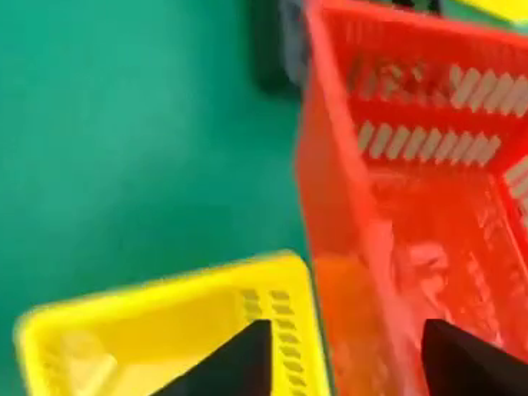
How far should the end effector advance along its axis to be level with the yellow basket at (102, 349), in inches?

3.4 in

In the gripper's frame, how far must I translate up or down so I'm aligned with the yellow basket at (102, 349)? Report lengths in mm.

57 mm down

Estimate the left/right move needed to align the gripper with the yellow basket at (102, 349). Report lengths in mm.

103 mm to the left

